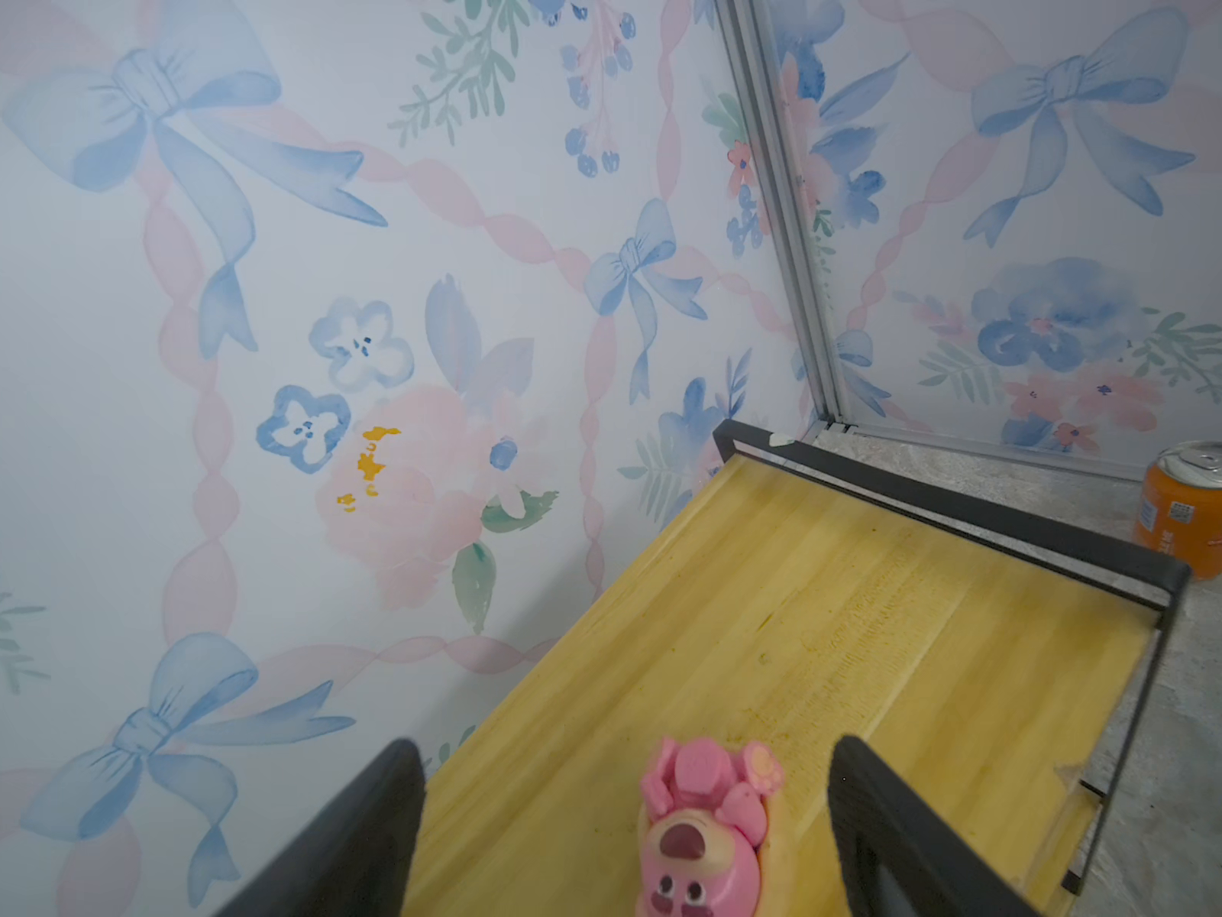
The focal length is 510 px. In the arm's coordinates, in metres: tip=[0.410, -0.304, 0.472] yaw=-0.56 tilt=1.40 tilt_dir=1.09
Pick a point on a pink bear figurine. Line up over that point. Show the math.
Pink bear figurine: pixel (697, 841)
Going straight down, the gripper lands at: (759, 908)
Gap right in the picture ~ -0.013 m
Gap up in the picture ~ 0.015 m
Picture right, in the arm's axes = (cos(yaw), sin(yaw)) = (cos(-0.56), sin(-0.56)) = (0.847, -0.531)
Picture up, in the arm's axes = (-sin(yaw), cos(yaw)) = (0.531, 0.847)
Move = gap right * picture right + gap up * picture up = -0.013 * (0.847, -0.531) + 0.015 * (0.531, 0.847) = (-0.003, 0.020) m
Goal = tip + move = (0.410, -0.304) + (-0.003, 0.020) = (0.407, -0.284) m
Length of the move = sqrt((-0.003)**2 + 0.020**2) = 0.02022 m
Lined up before moving (within 0.02 m)? 0.02022 >= 0.02, so no
